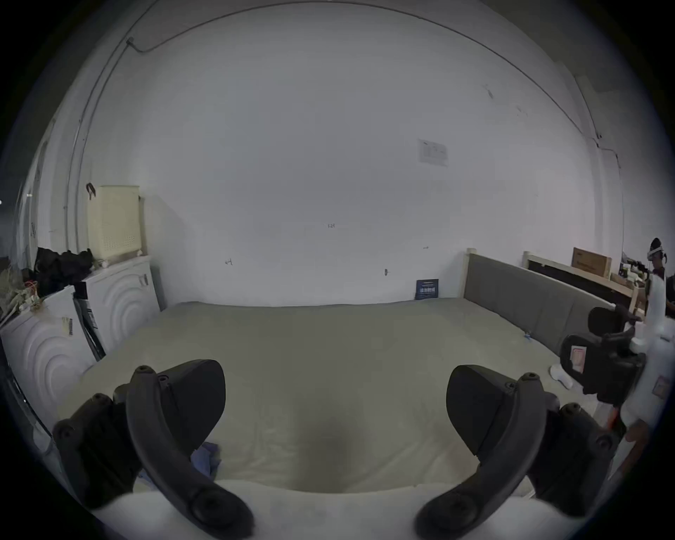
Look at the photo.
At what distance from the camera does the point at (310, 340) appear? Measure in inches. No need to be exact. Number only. 32
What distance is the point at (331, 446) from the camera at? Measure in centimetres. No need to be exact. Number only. 34
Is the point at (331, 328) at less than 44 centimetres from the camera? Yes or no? no
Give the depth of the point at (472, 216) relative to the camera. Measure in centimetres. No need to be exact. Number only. 117
